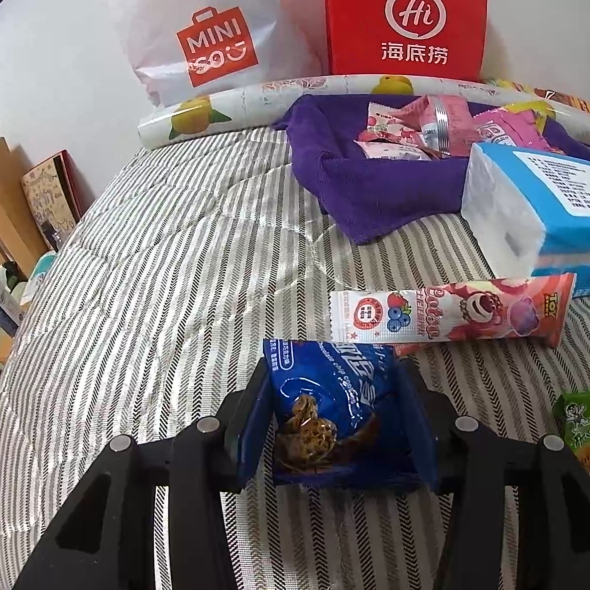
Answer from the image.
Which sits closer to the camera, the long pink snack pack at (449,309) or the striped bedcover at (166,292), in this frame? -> the long pink snack pack
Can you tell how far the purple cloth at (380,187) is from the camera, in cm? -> 17.5 centimetres
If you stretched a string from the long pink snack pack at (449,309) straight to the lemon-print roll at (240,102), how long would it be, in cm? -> 33.3 centimetres
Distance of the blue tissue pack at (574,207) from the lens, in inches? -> 4.4 inches
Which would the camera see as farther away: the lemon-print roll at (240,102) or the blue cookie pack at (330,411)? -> the lemon-print roll
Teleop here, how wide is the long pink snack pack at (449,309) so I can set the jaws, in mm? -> 25 millimetres
